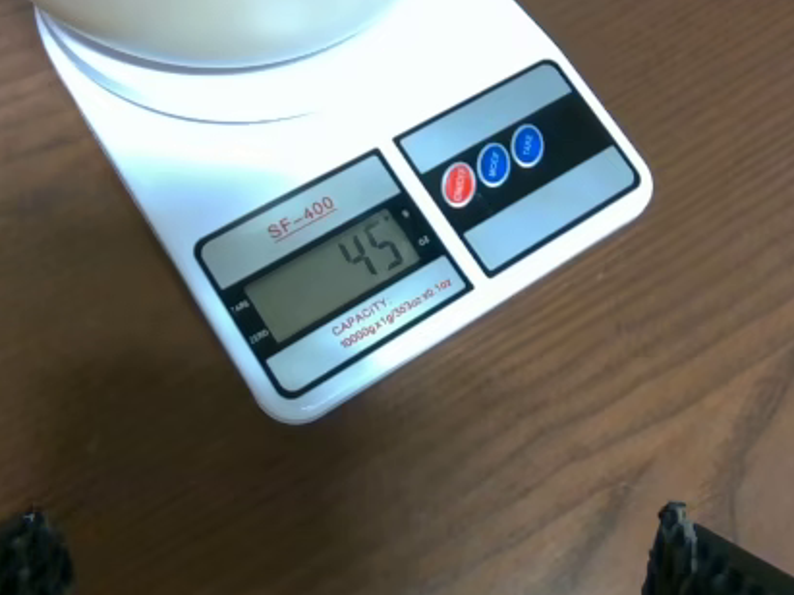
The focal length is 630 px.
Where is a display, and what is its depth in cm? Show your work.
Position in the image: (360, 257)
Edge pixels: (261, 315), (405, 232)
Apparent span = sqrt((405 - 261)^2 + (315 - 232)^2) = 166 px
Physical span ≈ 5.1 cm
Distance = focal length * physical span / apparent span = 630 * 5.1 / 166 = 19.4 cm
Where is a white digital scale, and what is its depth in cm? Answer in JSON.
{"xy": [371, 180], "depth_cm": 19.7}
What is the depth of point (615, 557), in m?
0.182
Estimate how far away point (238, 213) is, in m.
0.190
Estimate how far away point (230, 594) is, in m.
0.174
